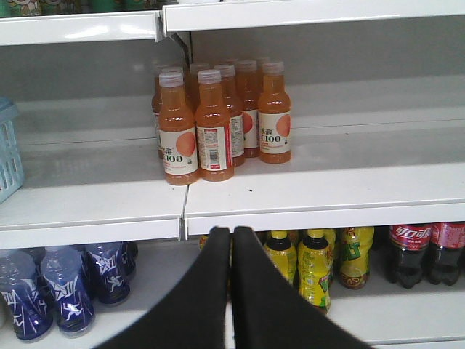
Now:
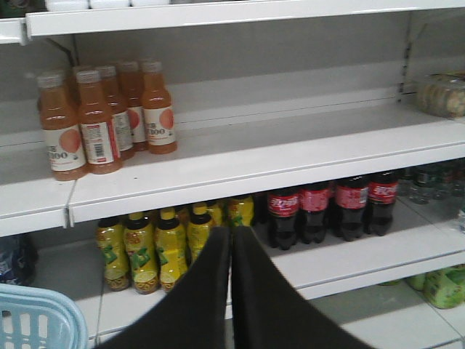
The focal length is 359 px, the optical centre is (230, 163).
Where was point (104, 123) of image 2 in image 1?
[221, 128]
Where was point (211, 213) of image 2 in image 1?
[327, 237]
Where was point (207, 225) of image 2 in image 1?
[323, 251]
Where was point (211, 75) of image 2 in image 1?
[333, 76]
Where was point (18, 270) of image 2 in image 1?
[121, 267]
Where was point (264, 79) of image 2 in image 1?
[396, 83]
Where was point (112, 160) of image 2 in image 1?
[225, 167]
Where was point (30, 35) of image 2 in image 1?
[165, 30]
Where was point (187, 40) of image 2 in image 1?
[311, 37]
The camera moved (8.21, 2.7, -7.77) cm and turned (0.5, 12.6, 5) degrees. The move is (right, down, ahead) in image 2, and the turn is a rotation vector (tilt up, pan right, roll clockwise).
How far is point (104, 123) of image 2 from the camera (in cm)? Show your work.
Match in image 1: (221, 128)
Lens distortion: small
Without the rotation = (221, 128) rotated by (-0.5, -12.6, -5) degrees = (137, 135)
Parallax in x = 137 - 104 = 33 px
Pixels from centre = 137 - 230 = -93 px
Depth = (focal length * move right - pixels from centre * move ahead) / parallax = (359 * 8.21 - (-93) * (-7.77)) / 33 = (2947.39 - 722.61) / 33 = 2224.78 / 33 = 67.4 cm
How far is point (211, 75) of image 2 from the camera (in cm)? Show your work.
Match in image 1: (333, 76)
Lens distortion: small
Without the rotation = (333, 76) rotated by (-0.5, -12.6, -5) degrees = (244, 77)
Parallax in x = 244 - 211 = 33 px
Pixels from centre = 244 - 230 = 14 px
Depth = (focal length * move right - pixels from centre * move ahead) / parallax = (359 * 8.21 - 14 * (-7.77)) / 33 = (2947.39 - (-108.78)) / 33 = 3056.17 / 33 = 92.6 cm
